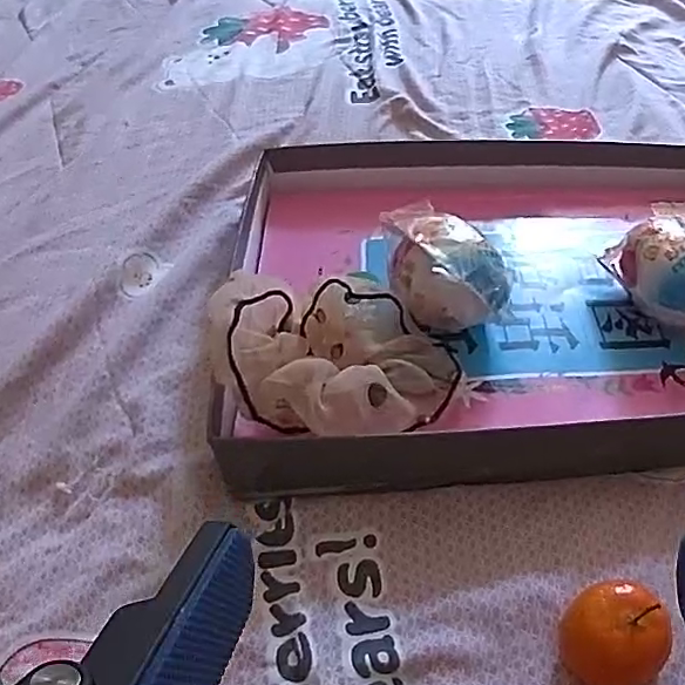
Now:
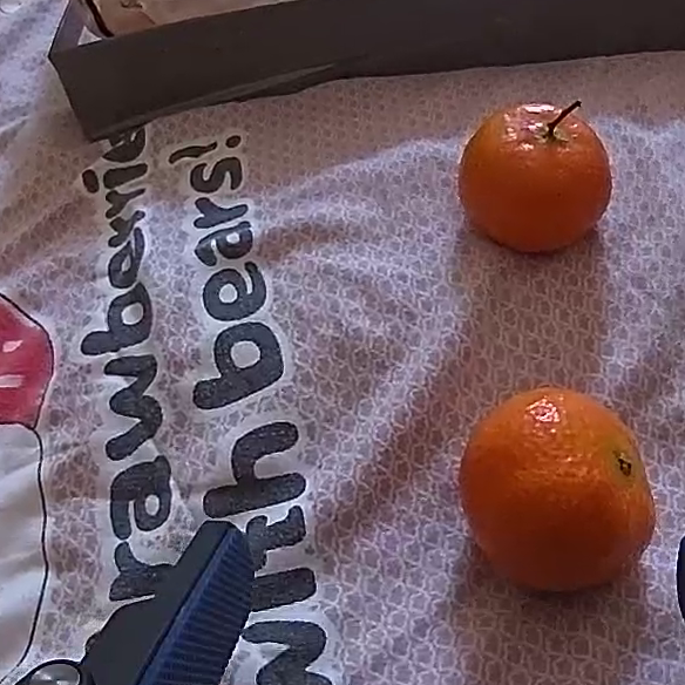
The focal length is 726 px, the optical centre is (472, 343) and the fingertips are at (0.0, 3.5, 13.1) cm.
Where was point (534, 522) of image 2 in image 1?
out of view
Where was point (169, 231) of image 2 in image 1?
[327, 635]
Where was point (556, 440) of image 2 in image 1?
out of view
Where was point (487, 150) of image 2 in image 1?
[585, 628]
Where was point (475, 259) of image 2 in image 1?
out of view
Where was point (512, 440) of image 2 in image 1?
out of view
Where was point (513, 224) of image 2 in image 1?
[597, 679]
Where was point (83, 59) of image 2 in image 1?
[240, 447]
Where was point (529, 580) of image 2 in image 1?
out of view
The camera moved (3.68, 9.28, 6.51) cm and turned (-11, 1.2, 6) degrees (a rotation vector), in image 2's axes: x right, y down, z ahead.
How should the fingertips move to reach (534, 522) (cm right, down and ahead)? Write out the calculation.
In image 1: out of view, so can't triangulate
Depth ≈ 12.4 cm
Right of the camera = (x − centre x) × depth ÷ focal length = (534 − 472) × 12.4 ÷ 726 = 1.1 cm
Down from the camera = (y − centre y) × depth ÷ focal length = (522 − 343) × 12.4 ÷ 726 = 3.1 cm
Offset = (right, down, depth) − fingertips = (1.1, 3.1, 12.4) − (0.0, 3.5, 13.1) = (1.1, -0.4, -0.7) cm
Between the fingers? yes
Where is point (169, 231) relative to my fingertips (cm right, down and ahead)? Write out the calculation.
In image 1: (327, 635)
Lens distortion: too large to triangulate
Depth ≈ 19.0 cm
Right of the camera ≈ -8.5 cm
Down from the camera ≈ -3.2 cm
Offset = (right, down, depth) − fingertips = (-8.5, -3.2, 19.0) − (0.0, 3.5, 13.1) = (-8.5, -6.7, 5.9) cm
Between the fingers? no
